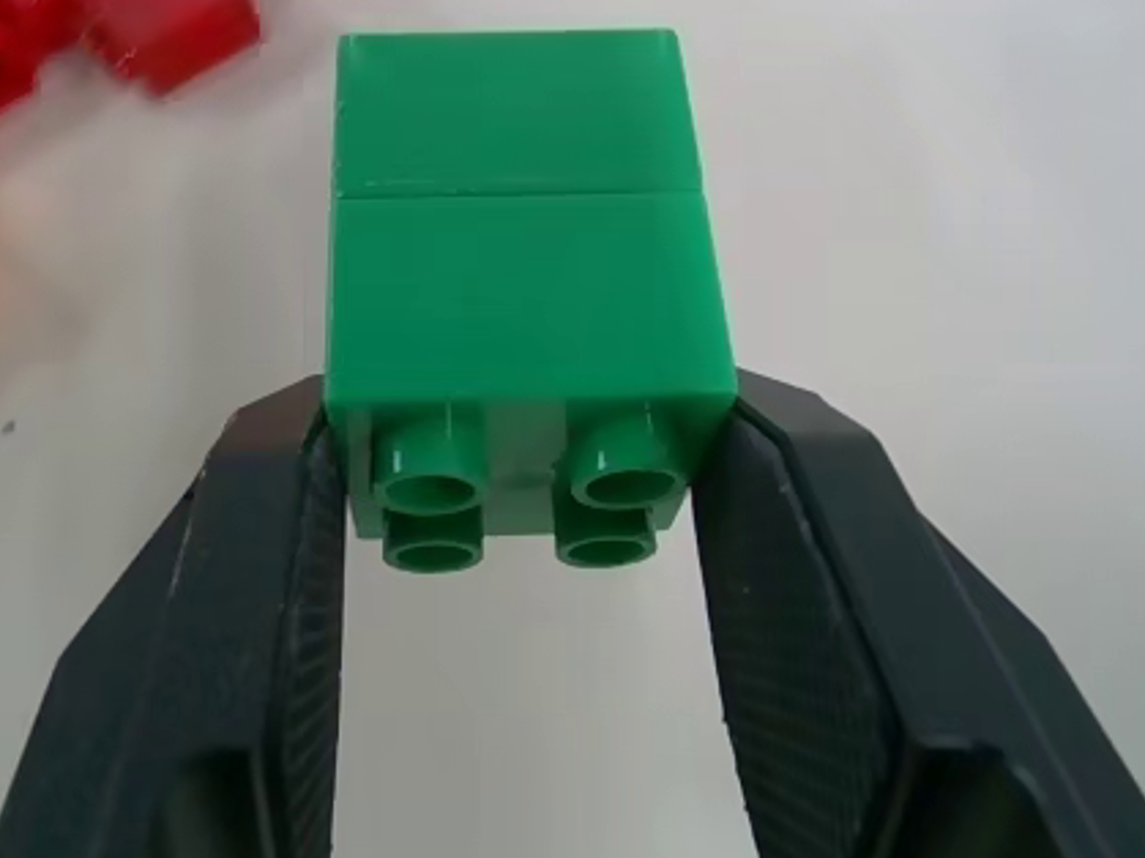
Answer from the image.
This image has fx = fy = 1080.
**What's the end-to-end length of the green block located at [444, 113]?**
Around 1.3 inches, longest side.

